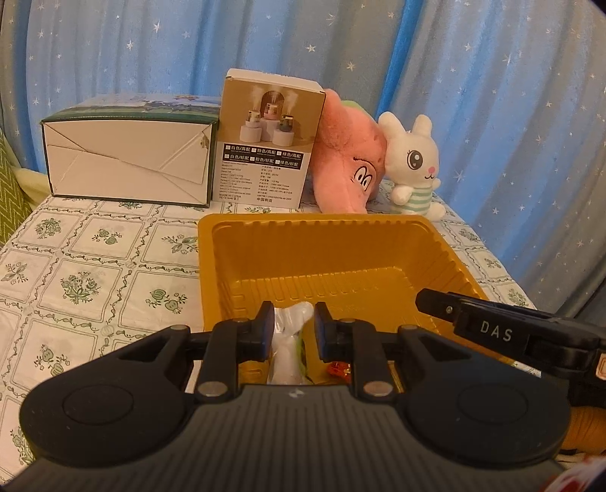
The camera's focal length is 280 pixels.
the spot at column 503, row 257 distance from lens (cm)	77.3
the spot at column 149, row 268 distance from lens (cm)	27.6
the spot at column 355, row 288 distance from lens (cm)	31.1
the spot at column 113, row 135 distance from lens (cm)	30.0
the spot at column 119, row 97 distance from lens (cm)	37.7
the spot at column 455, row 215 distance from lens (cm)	56.2
